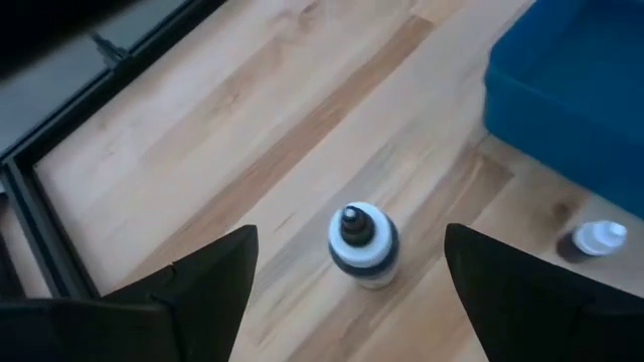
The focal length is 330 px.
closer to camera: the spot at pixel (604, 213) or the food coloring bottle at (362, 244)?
Pretty sure it's the food coloring bottle at (362, 244).

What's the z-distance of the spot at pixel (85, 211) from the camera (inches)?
12.1 inches.

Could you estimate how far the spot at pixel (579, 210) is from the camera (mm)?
Somewhere near 216 millimeters.

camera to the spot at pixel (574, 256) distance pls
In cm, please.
The depth is 20.0 centimeters.

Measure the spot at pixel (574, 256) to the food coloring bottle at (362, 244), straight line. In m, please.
~0.153 meters

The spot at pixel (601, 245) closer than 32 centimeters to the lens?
yes

